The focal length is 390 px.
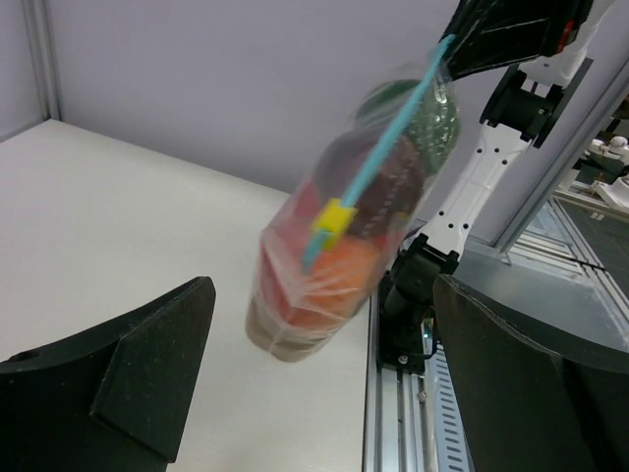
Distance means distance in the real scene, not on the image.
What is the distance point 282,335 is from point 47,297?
0.413m

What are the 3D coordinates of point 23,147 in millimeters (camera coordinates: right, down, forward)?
(-533, -159, 683)

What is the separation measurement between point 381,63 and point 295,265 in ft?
1.975

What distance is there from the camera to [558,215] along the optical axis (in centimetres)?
110.4

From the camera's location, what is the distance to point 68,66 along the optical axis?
748 mm

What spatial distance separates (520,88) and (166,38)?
0.601 m

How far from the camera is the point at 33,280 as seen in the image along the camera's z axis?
0.485m

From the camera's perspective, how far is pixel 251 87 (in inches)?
28.67

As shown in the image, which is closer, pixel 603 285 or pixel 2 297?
pixel 2 297

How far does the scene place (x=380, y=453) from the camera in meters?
0.438

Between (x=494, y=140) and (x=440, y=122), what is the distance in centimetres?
34.1

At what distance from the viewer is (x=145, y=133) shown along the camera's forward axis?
2.655 ft

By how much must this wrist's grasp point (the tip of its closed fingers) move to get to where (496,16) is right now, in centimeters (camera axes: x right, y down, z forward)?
(10.7, -15.3, 8.1)

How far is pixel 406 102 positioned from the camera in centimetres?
20.5

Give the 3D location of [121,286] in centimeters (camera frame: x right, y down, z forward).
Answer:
(-26.8, 6.8, 51.5)

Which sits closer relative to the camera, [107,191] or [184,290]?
[184,290]

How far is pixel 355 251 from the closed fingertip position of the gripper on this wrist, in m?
0.043

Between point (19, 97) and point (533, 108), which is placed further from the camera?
point (19, 97)

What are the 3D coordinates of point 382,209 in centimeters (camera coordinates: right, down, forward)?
(3.1, -1.3, 19.0)

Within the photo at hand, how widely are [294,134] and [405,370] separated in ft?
1.612

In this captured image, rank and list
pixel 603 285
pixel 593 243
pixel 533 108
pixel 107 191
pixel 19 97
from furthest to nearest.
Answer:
pixel 593 243, pixel 603 285, pixel 19 97, pixel 107 191, pixel 533 108

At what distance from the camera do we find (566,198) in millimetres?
1199

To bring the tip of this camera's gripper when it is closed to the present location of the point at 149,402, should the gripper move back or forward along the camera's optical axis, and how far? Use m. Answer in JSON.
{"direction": "back", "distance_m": 0.052}

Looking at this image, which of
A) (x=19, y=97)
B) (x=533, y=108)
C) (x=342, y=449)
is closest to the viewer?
(x=342, y=449)

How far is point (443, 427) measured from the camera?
1.584 feet

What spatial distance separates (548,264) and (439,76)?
2.669 feet

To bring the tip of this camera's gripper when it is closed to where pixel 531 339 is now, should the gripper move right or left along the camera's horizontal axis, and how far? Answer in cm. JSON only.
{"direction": "right", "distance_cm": 4.6}
